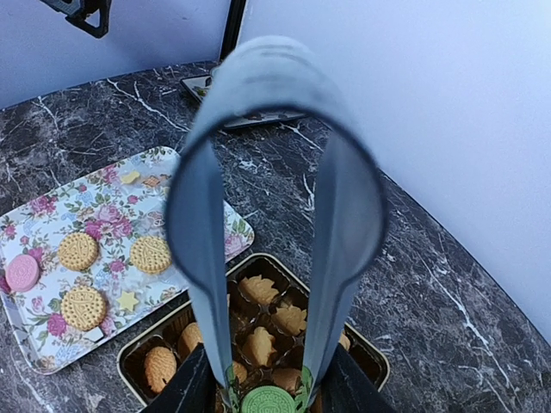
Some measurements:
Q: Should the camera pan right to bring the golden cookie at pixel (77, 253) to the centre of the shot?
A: no
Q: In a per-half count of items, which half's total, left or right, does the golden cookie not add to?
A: right
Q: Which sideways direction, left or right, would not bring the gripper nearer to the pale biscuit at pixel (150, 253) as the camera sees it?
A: right
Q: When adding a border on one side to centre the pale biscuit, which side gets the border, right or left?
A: left
